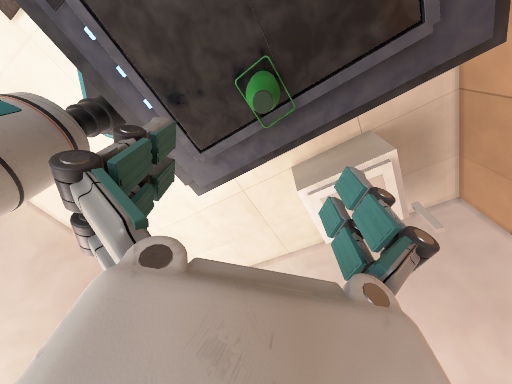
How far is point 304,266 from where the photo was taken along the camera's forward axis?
1.951 m

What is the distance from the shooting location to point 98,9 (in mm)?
380

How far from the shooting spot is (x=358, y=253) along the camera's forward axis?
113mm

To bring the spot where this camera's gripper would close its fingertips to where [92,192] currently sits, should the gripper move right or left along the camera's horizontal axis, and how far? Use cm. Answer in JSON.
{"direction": "left", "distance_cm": 5.5}

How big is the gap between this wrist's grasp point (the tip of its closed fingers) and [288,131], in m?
0.421

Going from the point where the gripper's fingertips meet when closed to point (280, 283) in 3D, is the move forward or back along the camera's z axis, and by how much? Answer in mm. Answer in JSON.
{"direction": "back", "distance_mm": 93}

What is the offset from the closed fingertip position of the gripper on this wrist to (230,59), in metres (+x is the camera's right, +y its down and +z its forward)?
(-0.055, -0.269, 0.272)

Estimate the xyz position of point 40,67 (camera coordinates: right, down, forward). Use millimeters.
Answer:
(-1329, -768, 1215)

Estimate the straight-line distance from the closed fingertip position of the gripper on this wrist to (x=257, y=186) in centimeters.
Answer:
152.9

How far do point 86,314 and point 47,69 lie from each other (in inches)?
74.72

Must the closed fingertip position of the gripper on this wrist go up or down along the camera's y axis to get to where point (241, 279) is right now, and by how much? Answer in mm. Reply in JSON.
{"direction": "down", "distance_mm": 37}

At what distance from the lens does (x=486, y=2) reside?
0.379 metres

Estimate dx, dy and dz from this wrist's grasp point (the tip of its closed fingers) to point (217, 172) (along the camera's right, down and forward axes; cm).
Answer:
(-12.0, -4.6, 46.3)

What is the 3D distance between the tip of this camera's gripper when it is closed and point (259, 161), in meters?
0.464

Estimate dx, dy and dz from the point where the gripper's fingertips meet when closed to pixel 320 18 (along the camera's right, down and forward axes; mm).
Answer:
(123, -319, 230)

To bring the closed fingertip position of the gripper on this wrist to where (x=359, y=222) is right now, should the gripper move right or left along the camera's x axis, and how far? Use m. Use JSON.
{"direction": "right", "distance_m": 0.060}

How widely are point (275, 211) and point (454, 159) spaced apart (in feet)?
4.683

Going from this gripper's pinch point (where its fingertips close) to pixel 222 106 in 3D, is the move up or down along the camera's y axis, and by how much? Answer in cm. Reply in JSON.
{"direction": "up", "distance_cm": 19.2}

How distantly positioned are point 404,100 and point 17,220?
318.7 centimetres

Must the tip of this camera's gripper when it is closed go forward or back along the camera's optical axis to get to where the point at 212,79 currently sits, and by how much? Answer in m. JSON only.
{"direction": "forward", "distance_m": 0.294}
